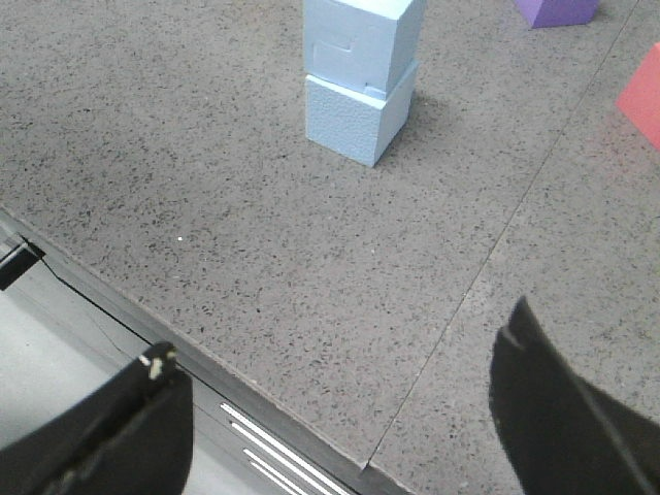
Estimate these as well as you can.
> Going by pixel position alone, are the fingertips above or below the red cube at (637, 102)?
Below
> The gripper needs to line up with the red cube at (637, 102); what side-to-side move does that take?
Right 24.4 centimetres
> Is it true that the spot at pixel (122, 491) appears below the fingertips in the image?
Yes
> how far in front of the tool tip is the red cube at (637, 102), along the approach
32.7 centimetres
